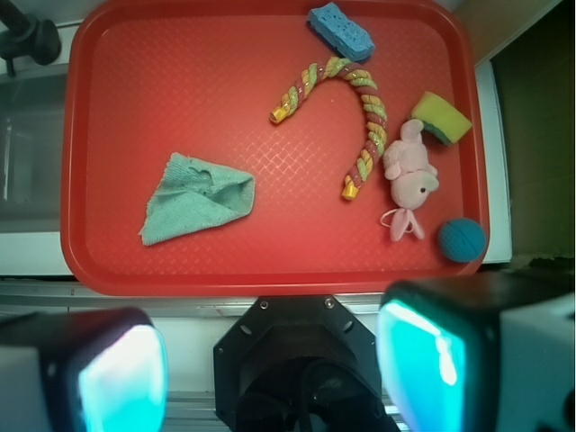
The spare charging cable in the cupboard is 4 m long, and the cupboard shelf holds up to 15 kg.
Depth reading at the yellow-and-green sponge at (440,118)?
=> 27.5 cm
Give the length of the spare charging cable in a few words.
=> 4 m long
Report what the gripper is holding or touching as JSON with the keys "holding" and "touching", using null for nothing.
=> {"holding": null, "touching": null}
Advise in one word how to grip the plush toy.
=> Gently
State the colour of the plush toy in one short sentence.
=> The plush toy is pink.
